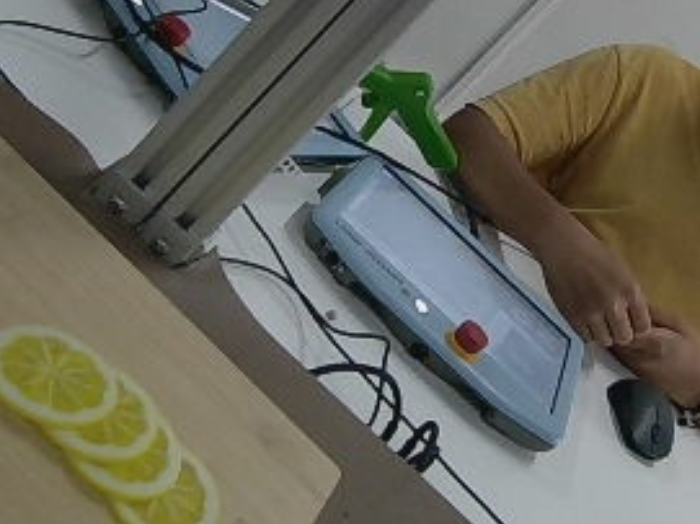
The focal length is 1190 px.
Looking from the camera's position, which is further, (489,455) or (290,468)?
(489,455)

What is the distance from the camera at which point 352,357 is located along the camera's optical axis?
95.8 centimetres

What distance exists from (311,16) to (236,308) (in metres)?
0.178

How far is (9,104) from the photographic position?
2.213 ft

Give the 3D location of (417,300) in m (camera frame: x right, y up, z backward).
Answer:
(0.058, -0.033, -1.029)

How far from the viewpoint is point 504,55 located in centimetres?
251.9

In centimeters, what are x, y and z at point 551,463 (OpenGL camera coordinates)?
(17.8, -17.8, -106.2)

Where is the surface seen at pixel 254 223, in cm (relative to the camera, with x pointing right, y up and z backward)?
(-7.6, 3.2, -98.1)

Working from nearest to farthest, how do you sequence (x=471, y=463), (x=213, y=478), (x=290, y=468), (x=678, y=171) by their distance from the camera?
1. (x=213, y=478)
2. (x=290, y=468)
3. (x=471, y=463)
4. (x=678, y=171)

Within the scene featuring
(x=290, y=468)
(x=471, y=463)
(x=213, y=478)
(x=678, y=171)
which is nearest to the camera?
(x=213, y=478)

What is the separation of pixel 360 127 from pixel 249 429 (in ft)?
2.121

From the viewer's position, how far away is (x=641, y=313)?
1259 millimetres

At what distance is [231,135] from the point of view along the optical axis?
641 millimetres

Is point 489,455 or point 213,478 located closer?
point 213,478

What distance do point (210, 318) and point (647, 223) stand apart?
90.0cm

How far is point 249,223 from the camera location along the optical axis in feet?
3.228

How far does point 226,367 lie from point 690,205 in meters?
0.956

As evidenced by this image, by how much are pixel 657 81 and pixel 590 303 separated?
1.289ft

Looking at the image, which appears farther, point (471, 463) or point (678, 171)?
point (678, 171)

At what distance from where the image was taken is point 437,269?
1108 millimetres

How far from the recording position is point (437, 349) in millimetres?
1009

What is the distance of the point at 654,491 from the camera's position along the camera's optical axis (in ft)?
3.832

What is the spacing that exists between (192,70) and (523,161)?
53.6 centimetres
